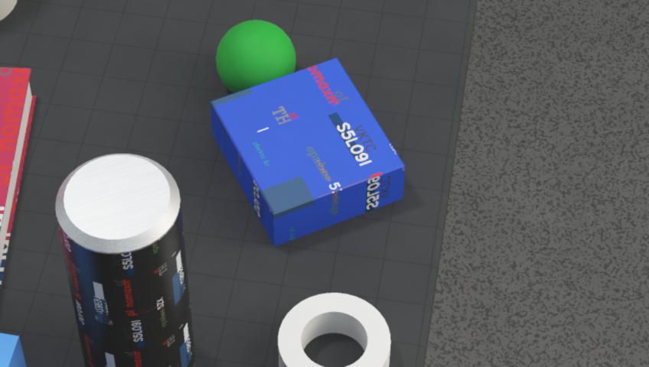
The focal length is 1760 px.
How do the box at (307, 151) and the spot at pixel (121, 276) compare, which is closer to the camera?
the spot at pixel (121, 276)
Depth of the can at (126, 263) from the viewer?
Roughly 74.1 cm.
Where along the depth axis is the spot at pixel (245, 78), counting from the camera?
Approximately 92.7 cm.
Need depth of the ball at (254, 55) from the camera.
Around 92.3 cm.
